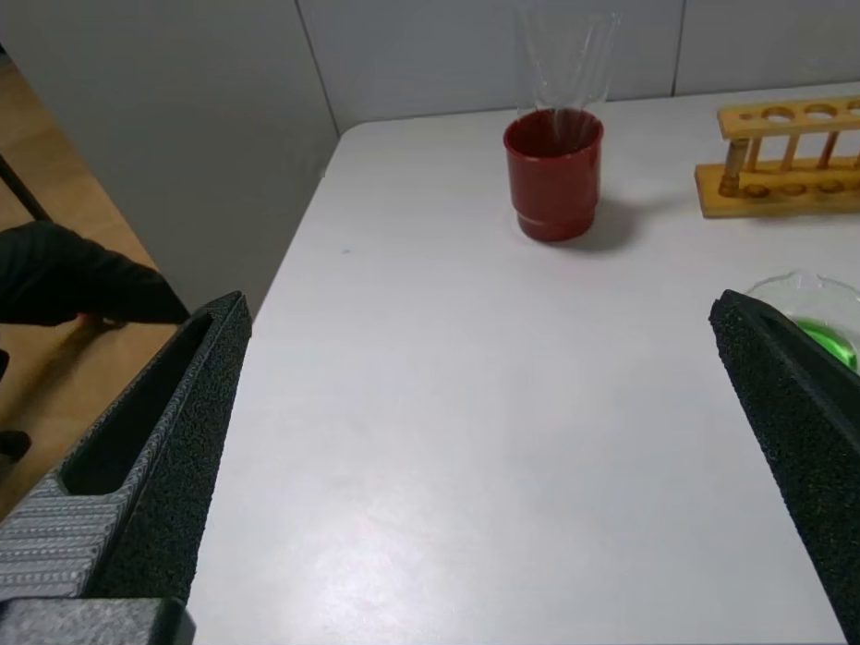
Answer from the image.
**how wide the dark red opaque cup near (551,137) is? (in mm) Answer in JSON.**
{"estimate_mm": 73}

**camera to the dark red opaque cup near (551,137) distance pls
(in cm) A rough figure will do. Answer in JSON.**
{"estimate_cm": 52}

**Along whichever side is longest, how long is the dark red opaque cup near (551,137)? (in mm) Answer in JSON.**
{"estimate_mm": 112}

